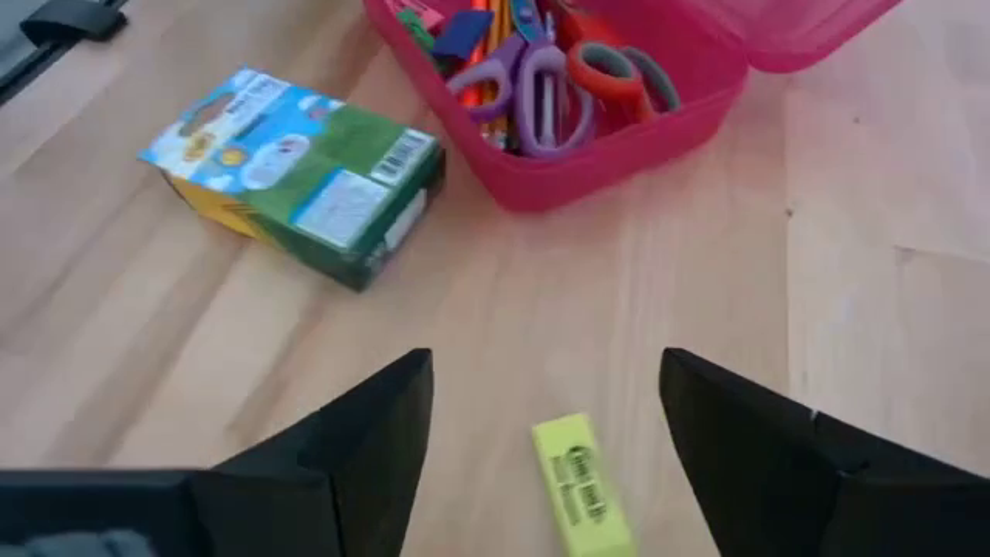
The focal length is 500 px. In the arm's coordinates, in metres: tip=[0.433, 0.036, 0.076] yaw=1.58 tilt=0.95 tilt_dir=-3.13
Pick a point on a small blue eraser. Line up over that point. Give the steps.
Small blue eraser: at (466, 30)
Where the gripper would land: (529, 459)
Offset right in the image ≈ -0.029 m
Offset up in the image ≈ 0.227 m
Image right, in the arm's axes = (cos(yaw), sin(yaw)) = (cos(1.58), sin(1.58)) = (-0.009, 1.000)
Image up, in the arm's axes = (-sin(yaw), cos(yaw)) = (-1.000, -0.009)
Move = offset right × image right + offset up × image up = -0.029 × (-0.009, 1.000) + 0.227 × (-1.000, -0.009) = (-0.227, -0.031) m
New position = tip + move = (0.433, 0.036) + (-0.227, -0.031) = (0.206, 0.005) m
Length of the move = √((-0.227)² + (-0.031)²) = 0.229 m
Already lined up (within 0.02 m)? 0.229 ≥ 0.02, so no
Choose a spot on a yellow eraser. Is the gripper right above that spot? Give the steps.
Yellow eraser: at (590, 515)
Where the gripper would land: (529, 459)
Offset right in the image ≈ 0.019 m
Offset up in the image ≈ -0.019 m
Image right, in the arm's axes = (cos(yaw), sin(yaw)) = (cos(1.58), sin(1.58)) = (-0.009, 1.000)
Image up, in the arm's axes = (-sin(yaw), cos(yaw)) = (-1.000, -0.009)
Move = offset right × image right + offset up × image up = 0.019 × (-0.009, 1.000) + (-0.019) × (-1.000, -0.009) = (0.019, 0.019) m
New position = tip + move = (0.433, 0.036) + (0.019, 0.019) = (0.452, 0.055) m
Length of the move = √(0.019² + 0.019²) = 0.027 m
Lined up (within 0.02 m)? 0.027 ≥ 0.02, so no
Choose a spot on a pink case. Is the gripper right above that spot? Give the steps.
Pink case: at (709, 37)
Where the gripper would land: (529, 459)
Offset right in the image ≈ 0.095 m
Offset up in the image ≈ 0.193 m
Image right, in the arm's axes = (cos(yaw), sin(yaw)) = (cos(1.58), sin(1.58)) = (-0.009, 1.000)
Image up, in the arm's axes = (-sin(yaw), cos(yaw)) = (-1.000, -0.009)
Move = offset right × image right + offset up × image up = 0.095 × (-0.009, 1.000) + 0.193 × (-1.000, -0.009) = (-0.194, 0.093) m
New position = tip + move = (0.433, 0.036) + (-0.194, 0.093) = (0.239, 0.129) m
Length of the move = √((-0.194)² + 0.093²) = 0.215 m
Lined up (within 0.02 m)? 0.215 ≥ 0.02, so no
